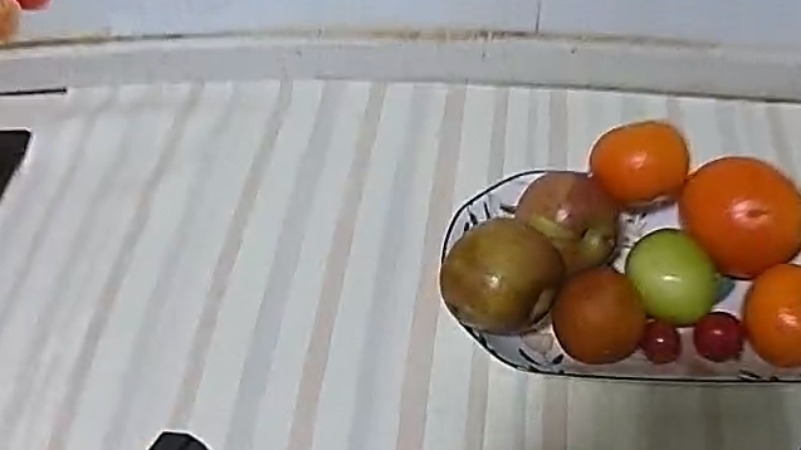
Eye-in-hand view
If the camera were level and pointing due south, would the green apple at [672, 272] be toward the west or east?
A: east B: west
B: west

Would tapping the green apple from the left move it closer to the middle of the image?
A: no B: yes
A: no

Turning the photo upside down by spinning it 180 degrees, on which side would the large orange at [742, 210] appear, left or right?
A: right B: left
B: left

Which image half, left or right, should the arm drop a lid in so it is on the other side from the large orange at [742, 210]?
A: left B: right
A: left

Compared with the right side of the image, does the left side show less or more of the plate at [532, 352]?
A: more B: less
B: less

